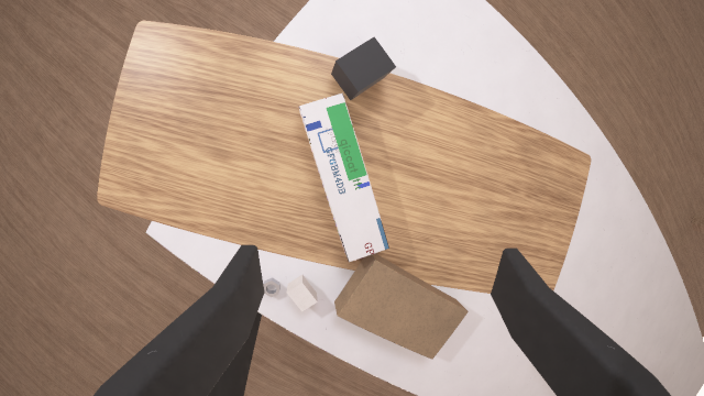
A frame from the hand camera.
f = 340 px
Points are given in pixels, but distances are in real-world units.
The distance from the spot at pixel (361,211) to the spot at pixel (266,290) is 15 centimetres.
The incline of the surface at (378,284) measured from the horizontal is 0°.
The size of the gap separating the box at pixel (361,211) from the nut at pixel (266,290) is 9 centimetres.
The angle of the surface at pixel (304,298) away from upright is 89°.
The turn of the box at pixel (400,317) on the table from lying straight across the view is 33°.
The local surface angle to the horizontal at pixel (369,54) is 0°.
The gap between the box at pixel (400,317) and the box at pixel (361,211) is 1 centimetre.
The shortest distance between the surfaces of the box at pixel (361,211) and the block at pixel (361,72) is 1 centimetre.
